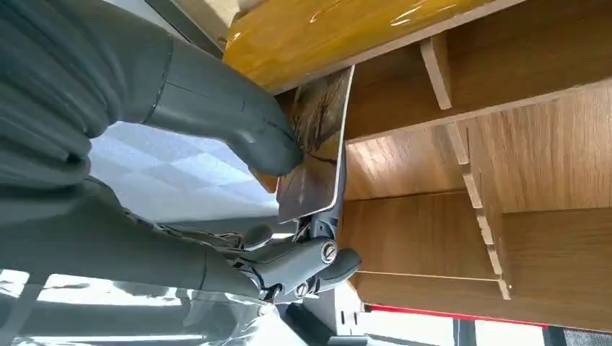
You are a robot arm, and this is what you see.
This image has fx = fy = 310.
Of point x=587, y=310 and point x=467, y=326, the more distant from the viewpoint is point x=467, y=326.
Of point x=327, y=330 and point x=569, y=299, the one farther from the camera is point x=327, y=330.
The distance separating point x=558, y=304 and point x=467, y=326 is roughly 3307 mm.
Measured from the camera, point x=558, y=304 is 188 mm away.
